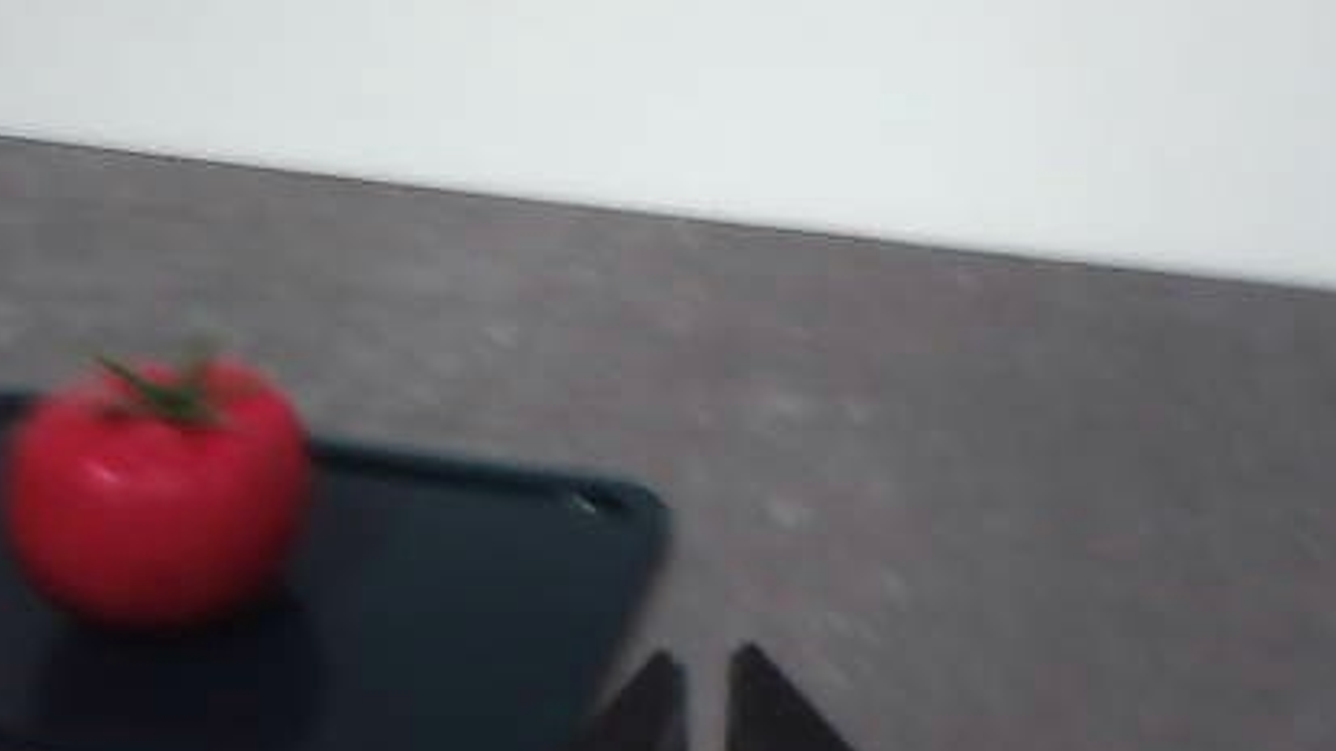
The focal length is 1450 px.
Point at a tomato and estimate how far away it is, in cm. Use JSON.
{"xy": [160, 483], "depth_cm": 38.9}
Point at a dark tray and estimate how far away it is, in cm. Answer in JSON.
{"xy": [425, 661], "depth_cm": 41.4}
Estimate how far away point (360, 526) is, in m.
0.477
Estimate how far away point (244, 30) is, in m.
0.765
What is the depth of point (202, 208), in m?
0.731
